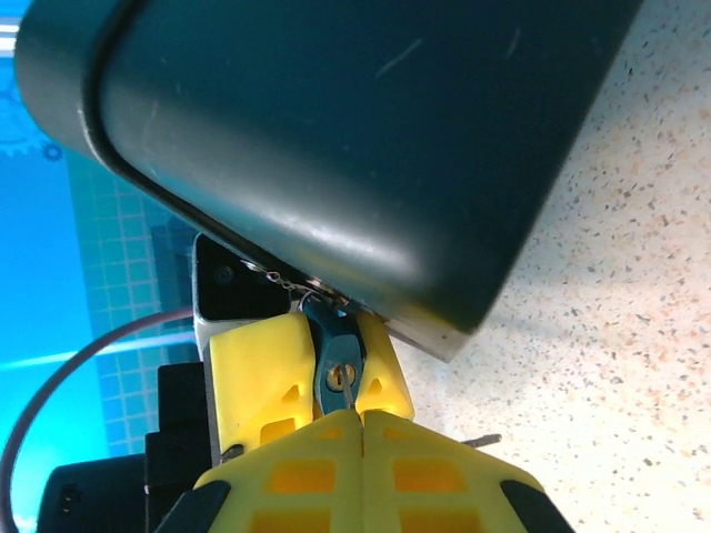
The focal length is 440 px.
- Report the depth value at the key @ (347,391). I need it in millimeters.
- 117 mm
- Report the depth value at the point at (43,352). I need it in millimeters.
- 679 mm
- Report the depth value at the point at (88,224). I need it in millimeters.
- 699 mm
